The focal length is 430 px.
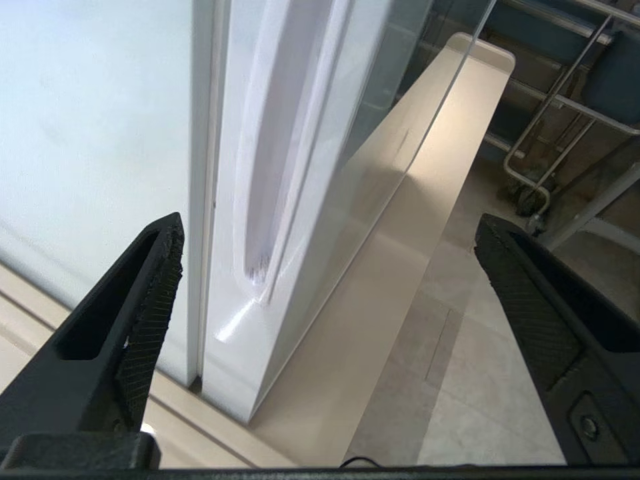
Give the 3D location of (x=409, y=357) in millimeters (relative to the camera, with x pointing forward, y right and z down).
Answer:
(1427, 291, 386)

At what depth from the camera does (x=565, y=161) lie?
181.7 cm

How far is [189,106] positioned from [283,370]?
10.18 inches

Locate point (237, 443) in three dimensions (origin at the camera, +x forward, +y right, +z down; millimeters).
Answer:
(283, -56, 137)

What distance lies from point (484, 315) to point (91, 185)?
1.621m

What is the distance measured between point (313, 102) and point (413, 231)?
15.68 inches

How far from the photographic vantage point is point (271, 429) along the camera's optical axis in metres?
0.320

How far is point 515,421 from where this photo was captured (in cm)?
139.1

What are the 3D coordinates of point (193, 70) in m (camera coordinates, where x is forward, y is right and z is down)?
(0.134, -0.040, -0.053)

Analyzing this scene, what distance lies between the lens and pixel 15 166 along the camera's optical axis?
9.02 inches

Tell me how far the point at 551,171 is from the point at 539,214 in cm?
18.8

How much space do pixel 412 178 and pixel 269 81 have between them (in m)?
0.473

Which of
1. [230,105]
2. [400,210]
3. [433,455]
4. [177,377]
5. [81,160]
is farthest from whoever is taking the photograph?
[433,455]

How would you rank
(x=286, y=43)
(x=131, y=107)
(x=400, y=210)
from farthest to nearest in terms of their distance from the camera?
(x=400, y=210)
(x=131, y=107)
(x=286, y=43)

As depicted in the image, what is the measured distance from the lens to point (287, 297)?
0.187 metres

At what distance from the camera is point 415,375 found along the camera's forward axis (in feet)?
4.582

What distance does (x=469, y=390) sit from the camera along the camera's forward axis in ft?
4.643

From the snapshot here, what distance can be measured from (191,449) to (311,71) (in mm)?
257

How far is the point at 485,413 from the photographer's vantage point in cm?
138.2

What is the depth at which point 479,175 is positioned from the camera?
215.2 cm

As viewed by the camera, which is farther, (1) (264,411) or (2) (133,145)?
(1) (264,411)

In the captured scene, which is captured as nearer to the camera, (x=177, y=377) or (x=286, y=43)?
(x=286, y=43)

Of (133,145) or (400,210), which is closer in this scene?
(133,145)
